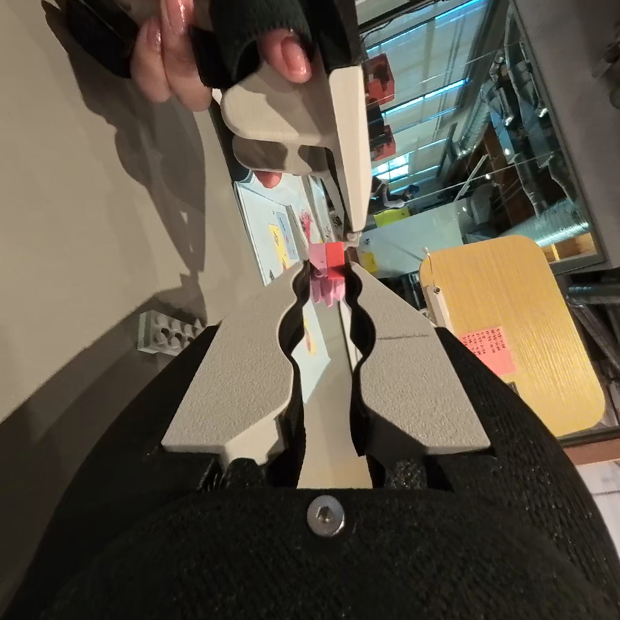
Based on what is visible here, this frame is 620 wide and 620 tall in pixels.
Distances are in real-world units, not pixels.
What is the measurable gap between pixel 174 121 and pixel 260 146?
0.087m

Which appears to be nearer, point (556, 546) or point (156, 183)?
point (556, 546)

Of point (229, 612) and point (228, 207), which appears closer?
point (229, 612)

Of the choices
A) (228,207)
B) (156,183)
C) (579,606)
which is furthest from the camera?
(228,207)

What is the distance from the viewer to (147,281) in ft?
0.494

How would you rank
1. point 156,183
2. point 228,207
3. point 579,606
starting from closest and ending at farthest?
1. point 579,606
2. point 156,183
3. point 228,207

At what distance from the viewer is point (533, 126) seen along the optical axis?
10.379 feet

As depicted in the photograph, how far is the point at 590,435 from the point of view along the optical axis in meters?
2.487

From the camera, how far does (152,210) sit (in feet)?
0.541

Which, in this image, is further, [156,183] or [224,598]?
[156,183]

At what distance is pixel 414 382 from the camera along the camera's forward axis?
0.077m

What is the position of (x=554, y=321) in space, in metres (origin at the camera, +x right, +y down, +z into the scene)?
(0.422, 0.016, 0.527)

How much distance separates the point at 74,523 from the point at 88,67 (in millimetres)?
185

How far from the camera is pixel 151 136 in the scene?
180 mm

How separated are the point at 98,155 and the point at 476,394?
0.171 m

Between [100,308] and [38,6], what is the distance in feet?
0.418

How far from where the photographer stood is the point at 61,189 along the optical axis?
122 mm

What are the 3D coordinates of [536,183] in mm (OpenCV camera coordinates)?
(2912, -1642, 3844)

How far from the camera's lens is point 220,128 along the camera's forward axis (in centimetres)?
27.1

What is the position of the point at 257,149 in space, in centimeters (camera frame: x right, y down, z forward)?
(-2.6, -8.3, 16.1)

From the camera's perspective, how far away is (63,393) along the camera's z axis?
0.348 ft

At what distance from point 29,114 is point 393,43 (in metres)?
5.063

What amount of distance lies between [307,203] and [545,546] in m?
0.524
